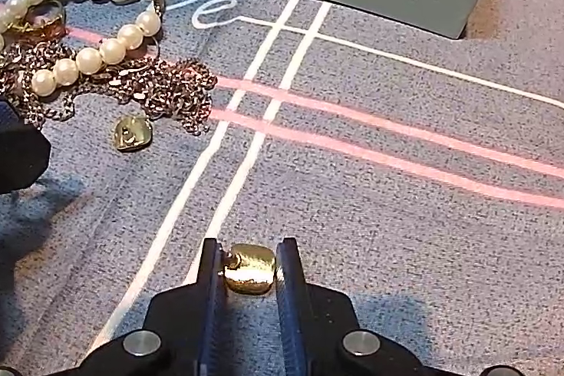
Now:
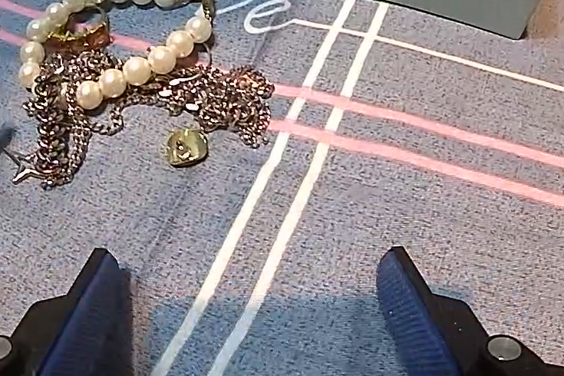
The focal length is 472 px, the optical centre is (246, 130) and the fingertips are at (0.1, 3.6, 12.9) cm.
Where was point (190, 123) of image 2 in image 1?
[137, 111]
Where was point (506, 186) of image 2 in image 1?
[437, 175]
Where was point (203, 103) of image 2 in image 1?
[149, 93]
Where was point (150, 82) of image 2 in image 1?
[101, 72]
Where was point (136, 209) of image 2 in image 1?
[84, 189]
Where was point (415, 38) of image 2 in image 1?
[354, 36]
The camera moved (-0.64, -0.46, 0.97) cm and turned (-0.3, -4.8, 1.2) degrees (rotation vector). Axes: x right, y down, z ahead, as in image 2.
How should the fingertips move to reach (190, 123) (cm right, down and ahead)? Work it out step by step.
Match in image 1: (137, 111)
Lens distortion: too large to triangulate
Depth by eye ≈ 15.7 cm
Right of the camera = (x - centre x) · depth / focal length = (190 - 246) · 15.7 / 472 = -1.9 cm
Down from the camera = (y - centre y) · depth / focal length = (123 - 130) · 15.7 / 472 = -0.2 cm
Offset = (right, down, depth) - fingertips = (-1.9, -0.2, 15.7) - (0.1, 3.6, 12.9) = (-2.0, -3.8, 2.8) cm
Between the fingers? no
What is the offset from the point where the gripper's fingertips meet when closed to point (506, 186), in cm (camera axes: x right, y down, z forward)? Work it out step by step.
Match in image 1: (437, 175)
Lens distortion: too large to triangulate
Depth by eye ≈ 12.9 cm
Right of the camera ≈ 8.0 cm
Down from the camera ≈ 1.7 cm
Offset = (right, down, depth) - fingertips = (8.0, 1.7, 12.9) - (0.1, 3.6, 12.9) = (7.9, -1.9, 0.0) cm
Between the fingers? no
